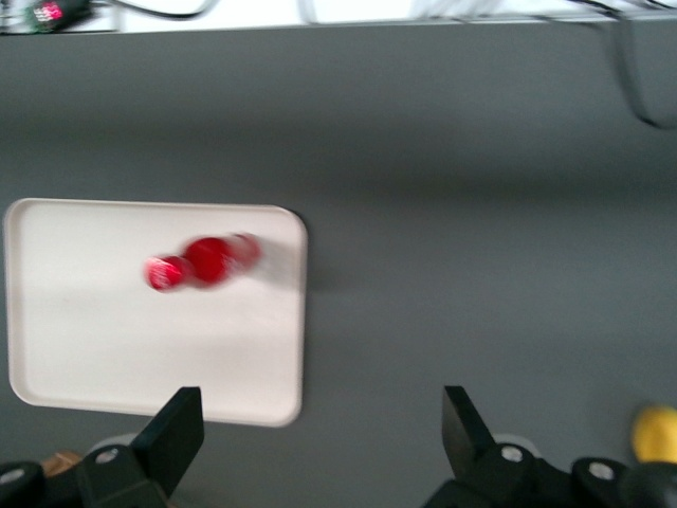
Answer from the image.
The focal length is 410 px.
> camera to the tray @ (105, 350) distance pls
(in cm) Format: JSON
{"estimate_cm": 52.1}
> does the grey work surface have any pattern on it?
No, it looks plain and matte, with only soft shadows and shading across it.
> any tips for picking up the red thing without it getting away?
It looks rounded and could roll, so close both fingers slowly and evenly around its middle before lifting.
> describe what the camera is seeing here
A grey surface is seen from above, with a pale rounded-corner tray on the left holding a blurry red and white object. Black gripper fingers come in from the bottom edge, and something yellow is partly visible at the lower right. Dark cables and a bright white area run along the top.
